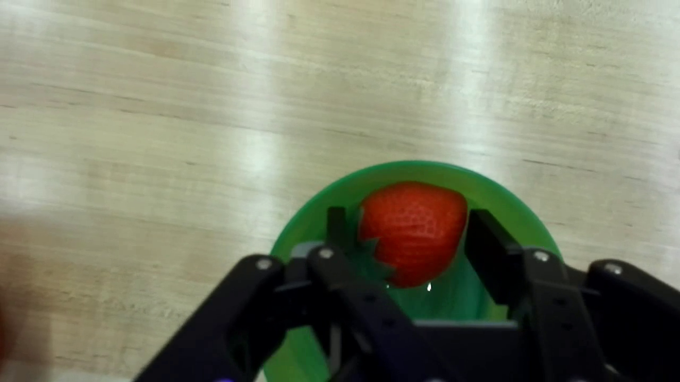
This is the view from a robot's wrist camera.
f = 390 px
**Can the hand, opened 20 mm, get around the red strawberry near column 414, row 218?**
No.

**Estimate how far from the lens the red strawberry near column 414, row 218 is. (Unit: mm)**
Around 156 mm.

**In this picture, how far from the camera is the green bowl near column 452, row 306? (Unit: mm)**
Around 183 mm.

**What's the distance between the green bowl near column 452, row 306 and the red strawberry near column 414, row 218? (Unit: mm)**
Around 56 mm.

